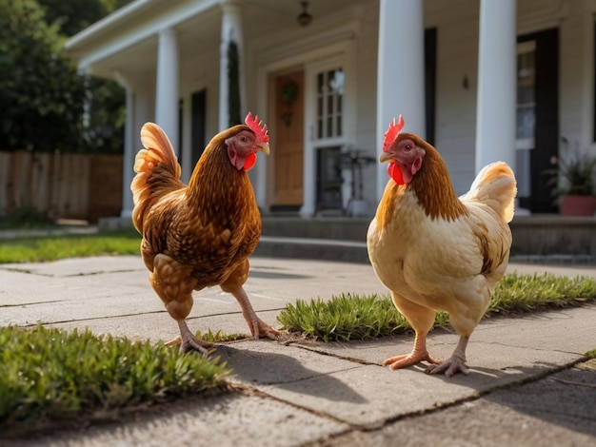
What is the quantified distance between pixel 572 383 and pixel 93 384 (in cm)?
173

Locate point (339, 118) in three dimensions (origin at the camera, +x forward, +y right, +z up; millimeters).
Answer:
(11727, 821, 2086)

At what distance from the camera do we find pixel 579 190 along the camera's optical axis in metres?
8.30

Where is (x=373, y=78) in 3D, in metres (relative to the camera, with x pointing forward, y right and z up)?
(10.90, 1.39, 2.68)

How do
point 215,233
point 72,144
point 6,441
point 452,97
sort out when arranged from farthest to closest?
point 72,144
point 452,97
point 215,233
point 6,441

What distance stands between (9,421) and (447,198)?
68.8 inches

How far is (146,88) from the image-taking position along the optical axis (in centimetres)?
1648

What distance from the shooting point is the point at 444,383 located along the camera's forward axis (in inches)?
87.2

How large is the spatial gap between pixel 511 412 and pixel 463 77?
8832 mm

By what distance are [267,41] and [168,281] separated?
10989mm

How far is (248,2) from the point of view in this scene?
10391 millimetres

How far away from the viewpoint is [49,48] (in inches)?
665

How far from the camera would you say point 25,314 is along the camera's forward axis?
3588 millimetres

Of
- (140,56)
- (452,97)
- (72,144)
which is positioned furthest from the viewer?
(72,144)

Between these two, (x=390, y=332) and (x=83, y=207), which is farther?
(x=83, y=207)

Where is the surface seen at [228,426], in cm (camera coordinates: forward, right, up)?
(171, -20, -59)

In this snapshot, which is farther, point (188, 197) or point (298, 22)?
point (298, 22)

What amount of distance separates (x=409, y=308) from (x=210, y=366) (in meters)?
0.97

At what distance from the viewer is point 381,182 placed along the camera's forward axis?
784cm

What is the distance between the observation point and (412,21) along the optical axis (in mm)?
7680

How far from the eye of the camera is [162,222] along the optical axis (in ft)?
9.21

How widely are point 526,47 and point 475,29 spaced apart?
36.2 inches
